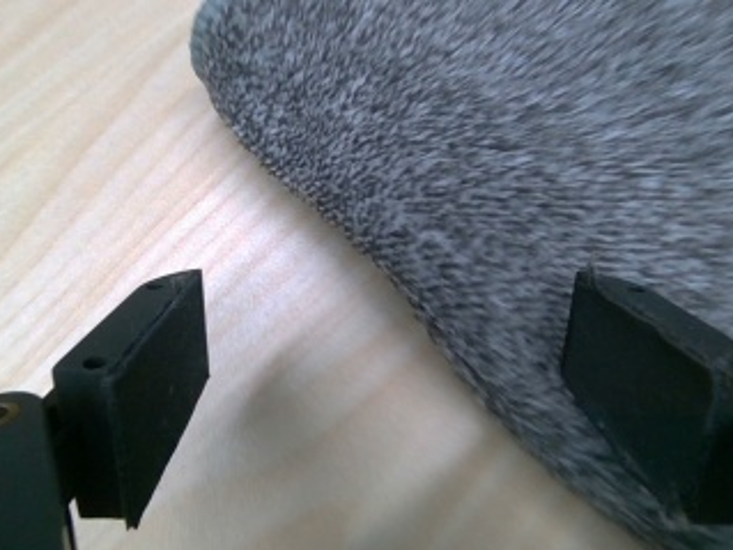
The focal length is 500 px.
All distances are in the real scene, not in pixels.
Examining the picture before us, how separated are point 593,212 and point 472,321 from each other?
0.115ft

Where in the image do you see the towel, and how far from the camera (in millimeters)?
(566, 148), 114 millimeters

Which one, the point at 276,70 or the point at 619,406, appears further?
the point at 276,70

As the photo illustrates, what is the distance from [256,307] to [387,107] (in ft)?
0.192

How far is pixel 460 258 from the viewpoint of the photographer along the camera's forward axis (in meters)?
0.103

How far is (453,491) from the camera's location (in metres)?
0.107

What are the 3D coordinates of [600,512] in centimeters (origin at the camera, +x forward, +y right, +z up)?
(9.1, 4.2, -4.2)

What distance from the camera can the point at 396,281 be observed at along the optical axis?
101mm

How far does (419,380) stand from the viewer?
0.115m

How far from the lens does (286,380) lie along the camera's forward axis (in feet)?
0.383

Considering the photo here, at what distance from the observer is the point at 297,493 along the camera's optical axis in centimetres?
10.8

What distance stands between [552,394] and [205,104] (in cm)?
12.2

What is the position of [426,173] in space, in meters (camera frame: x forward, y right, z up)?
(0.113, 0.013, 0.023)

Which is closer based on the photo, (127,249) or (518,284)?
(518,284)

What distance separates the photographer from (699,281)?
100 millimetres

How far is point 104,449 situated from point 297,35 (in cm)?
11.1

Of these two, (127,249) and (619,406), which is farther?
(127,249)

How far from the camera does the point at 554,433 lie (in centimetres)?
9.0
